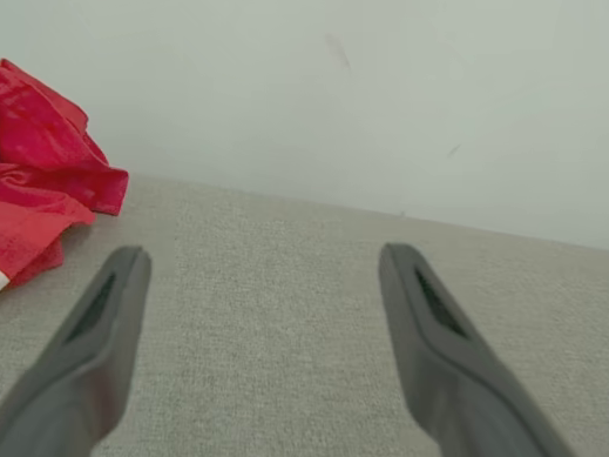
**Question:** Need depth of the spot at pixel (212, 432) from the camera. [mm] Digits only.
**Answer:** 231

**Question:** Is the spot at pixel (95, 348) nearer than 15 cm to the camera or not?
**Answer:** yep

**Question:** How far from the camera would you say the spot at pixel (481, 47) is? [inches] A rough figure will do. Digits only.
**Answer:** 24

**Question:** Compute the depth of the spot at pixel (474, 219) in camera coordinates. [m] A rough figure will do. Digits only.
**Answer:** 0.72

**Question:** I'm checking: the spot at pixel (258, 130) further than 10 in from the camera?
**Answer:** yep

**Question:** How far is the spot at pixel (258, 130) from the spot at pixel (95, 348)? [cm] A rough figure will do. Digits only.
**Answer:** 56

